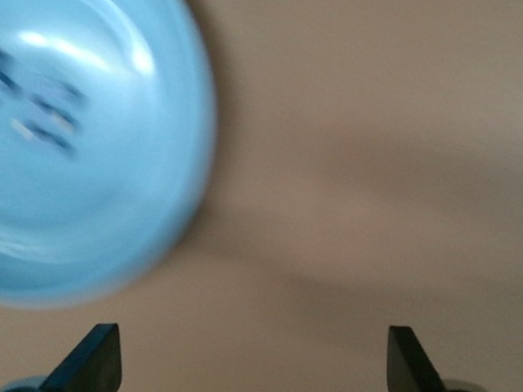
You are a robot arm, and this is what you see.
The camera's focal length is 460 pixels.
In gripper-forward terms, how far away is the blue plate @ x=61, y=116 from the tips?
73 mm
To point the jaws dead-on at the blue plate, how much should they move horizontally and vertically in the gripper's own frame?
Left by 102 mm and up by 88 mm
